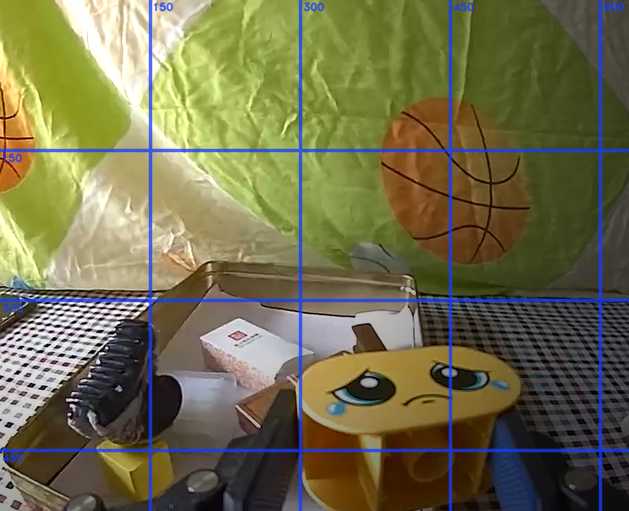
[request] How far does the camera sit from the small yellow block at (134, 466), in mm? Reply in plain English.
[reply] Depth: 171 mm.
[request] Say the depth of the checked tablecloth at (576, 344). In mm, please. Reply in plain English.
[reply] Somewhere near 341 mm.
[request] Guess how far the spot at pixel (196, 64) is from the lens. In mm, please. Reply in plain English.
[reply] That's 355 mm.
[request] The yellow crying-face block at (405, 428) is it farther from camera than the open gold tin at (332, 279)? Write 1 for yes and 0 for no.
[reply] 0
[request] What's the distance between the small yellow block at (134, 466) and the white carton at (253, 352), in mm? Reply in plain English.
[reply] roughly 126 mm
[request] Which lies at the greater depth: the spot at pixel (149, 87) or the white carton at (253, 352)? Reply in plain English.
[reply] My answer is the spot at pixel (149, 87).
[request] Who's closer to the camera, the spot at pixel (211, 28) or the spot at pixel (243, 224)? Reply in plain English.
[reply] Should be the spot at pixel (211, 28).
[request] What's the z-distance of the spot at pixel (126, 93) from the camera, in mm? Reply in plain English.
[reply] Estimated at 378 mm.
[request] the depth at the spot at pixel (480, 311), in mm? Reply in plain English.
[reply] Close to 416 mm.
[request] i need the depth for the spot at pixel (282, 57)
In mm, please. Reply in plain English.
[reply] I'd say 354 mm.
